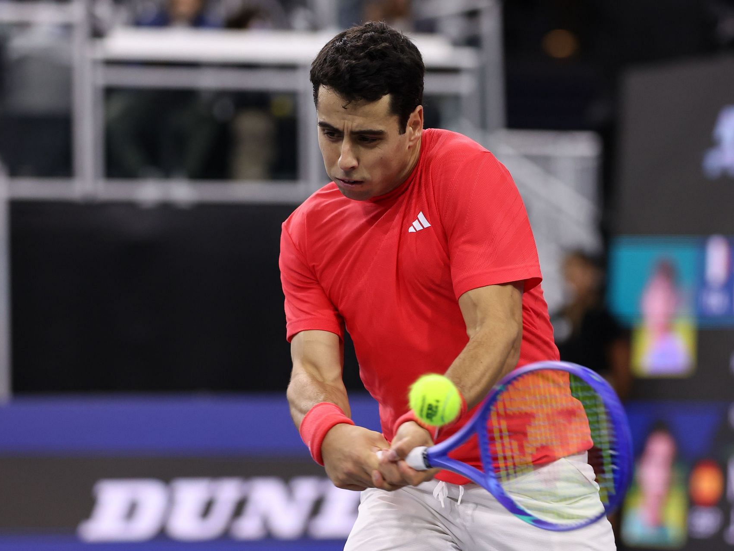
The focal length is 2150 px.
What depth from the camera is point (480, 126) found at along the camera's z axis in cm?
1717

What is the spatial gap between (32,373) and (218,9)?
4.54 metres

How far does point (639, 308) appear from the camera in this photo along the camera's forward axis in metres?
14.4

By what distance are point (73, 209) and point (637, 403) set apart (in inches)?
167

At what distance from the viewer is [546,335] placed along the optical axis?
672cm

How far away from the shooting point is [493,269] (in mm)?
6076

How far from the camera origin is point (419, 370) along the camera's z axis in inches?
259

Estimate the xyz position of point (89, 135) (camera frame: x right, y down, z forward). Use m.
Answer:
(-2.02, -1.02, 15.66)

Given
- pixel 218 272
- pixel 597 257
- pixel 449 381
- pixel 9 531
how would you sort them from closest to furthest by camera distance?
pixel 449 381, pixel 9 531, pixel 218 272, pixel 597 257

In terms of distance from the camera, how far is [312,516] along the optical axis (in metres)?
13.6

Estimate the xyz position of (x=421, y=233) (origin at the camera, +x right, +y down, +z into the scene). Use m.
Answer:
(0.16, -0.13, 6.48)

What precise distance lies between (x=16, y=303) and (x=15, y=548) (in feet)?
8.31

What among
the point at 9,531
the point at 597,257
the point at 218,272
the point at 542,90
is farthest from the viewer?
the point at 542,90

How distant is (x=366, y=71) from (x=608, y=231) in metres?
17.3

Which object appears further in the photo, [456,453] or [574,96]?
[574,96]

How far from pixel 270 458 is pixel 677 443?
2.68 meters

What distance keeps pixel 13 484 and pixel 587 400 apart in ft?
24.4

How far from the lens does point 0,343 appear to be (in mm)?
15003

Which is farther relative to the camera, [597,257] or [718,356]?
[597,257]

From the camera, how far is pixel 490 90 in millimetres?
17571

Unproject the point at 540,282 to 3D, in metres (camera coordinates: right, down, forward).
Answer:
(0.53, 0.02, 6.60)

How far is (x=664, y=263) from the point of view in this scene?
14.2 metres

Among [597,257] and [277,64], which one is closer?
[277,64]
